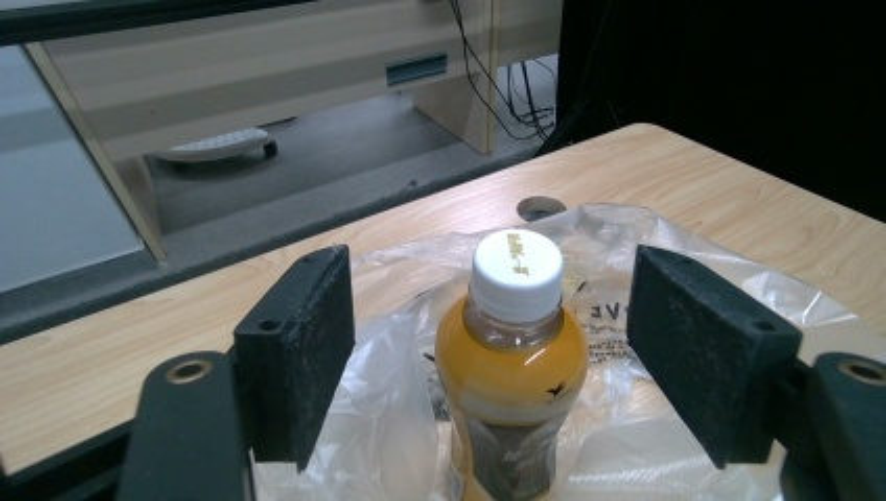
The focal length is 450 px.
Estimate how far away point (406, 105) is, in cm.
214.8
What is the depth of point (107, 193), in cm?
116.7
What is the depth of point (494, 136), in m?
1.741
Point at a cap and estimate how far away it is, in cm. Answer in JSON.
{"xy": [515, 272], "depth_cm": 14.3}
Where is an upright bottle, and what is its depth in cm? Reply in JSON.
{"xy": [510, 385], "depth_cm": 15.3}
